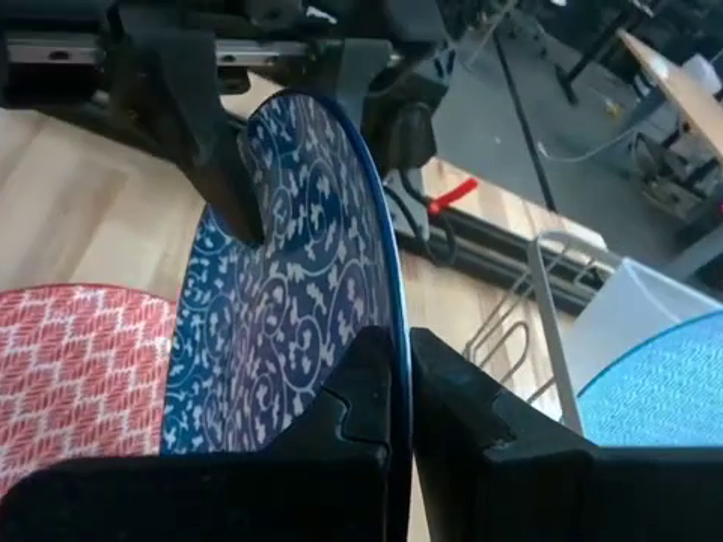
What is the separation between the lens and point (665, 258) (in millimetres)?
2833

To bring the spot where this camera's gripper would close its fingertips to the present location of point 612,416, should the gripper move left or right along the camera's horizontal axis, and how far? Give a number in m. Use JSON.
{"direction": "right", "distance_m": 0.147}

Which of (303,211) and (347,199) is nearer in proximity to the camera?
(347,199)

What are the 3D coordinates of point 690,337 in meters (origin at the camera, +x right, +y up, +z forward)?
(0.191, -0.039, 0.281)

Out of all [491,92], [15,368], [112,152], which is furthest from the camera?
[491,92]

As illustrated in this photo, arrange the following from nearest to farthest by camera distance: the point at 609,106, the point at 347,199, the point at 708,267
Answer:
the point at 347,199 → the point at 708,267 → the point at 609,106

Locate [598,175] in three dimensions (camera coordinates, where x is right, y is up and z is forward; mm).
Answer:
(1551, 626, 3176)

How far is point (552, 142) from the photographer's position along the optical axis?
3169 millimetres

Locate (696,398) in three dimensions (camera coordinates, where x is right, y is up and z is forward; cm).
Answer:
(21.3, -8.1, 30.9)

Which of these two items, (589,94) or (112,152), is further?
(589,94)

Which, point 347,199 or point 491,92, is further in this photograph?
point 491,92

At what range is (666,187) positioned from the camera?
3.468 meters

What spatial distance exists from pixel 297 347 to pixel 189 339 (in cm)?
8.5

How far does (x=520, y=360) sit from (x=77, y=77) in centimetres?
39.8

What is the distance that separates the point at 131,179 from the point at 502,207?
43.1cm

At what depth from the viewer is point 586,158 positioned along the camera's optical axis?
3.275 m

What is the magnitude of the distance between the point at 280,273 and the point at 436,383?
0.307 feet

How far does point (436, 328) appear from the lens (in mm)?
431

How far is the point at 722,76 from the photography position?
10.154 ft

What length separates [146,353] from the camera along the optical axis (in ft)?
0.940

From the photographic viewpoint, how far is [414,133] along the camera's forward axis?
375 millimetres

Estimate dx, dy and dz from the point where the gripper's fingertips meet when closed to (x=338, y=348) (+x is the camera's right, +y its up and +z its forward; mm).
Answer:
(-18, -3, 18)

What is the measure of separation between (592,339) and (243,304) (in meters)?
0.247

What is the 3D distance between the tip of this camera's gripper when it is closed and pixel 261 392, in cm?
7.1

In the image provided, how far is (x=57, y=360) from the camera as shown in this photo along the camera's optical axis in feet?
0.877

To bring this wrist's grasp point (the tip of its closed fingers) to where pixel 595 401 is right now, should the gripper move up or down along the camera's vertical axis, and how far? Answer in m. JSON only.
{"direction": "down", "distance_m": 0.063}

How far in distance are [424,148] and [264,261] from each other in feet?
0.829
